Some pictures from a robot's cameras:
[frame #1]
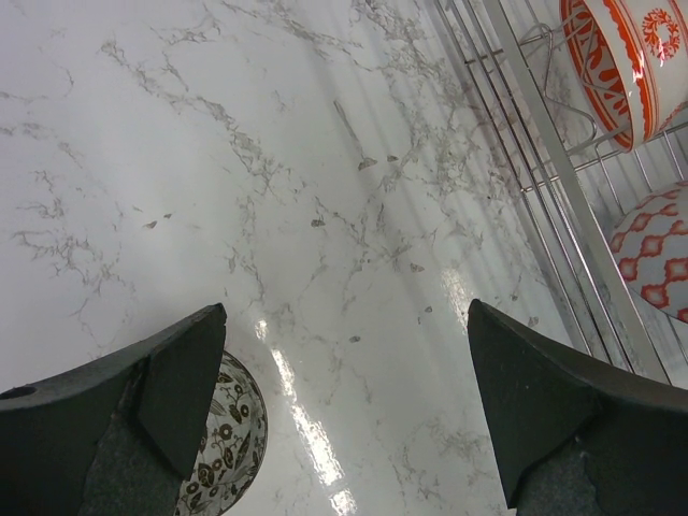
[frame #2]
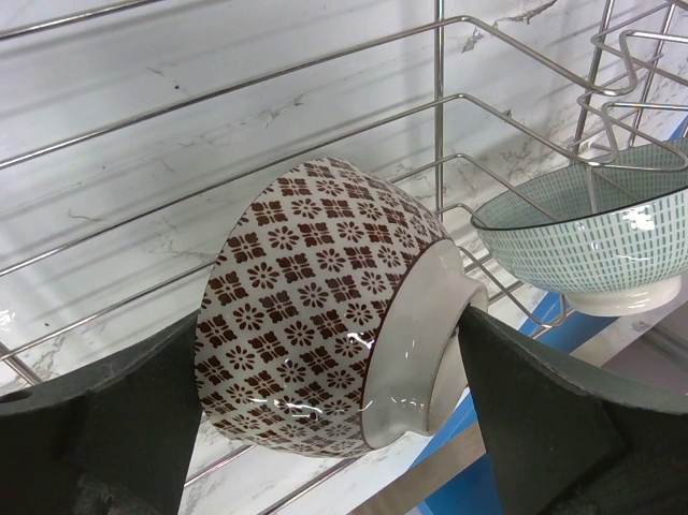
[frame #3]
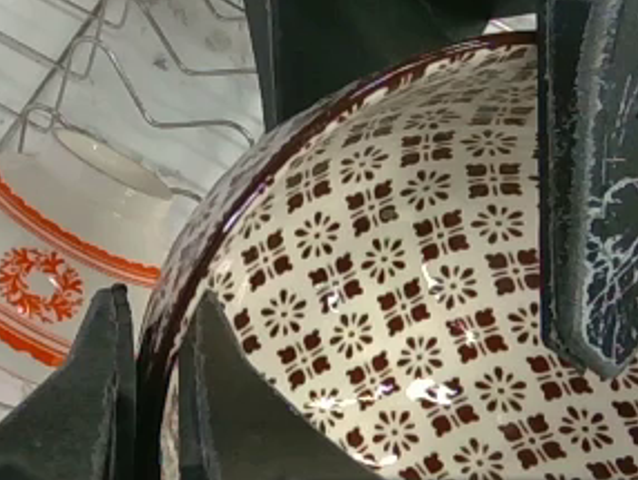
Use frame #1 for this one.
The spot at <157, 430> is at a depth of 9.7 cm.
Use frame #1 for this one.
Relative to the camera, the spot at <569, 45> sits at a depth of 28.0 cm.
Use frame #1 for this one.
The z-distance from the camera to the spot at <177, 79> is 32.9 cm.
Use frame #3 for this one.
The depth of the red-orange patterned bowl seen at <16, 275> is 25.1 cm.
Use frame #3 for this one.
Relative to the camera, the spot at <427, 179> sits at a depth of 16.9 cm.
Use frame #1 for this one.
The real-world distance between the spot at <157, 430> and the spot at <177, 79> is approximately 30.9 cm.
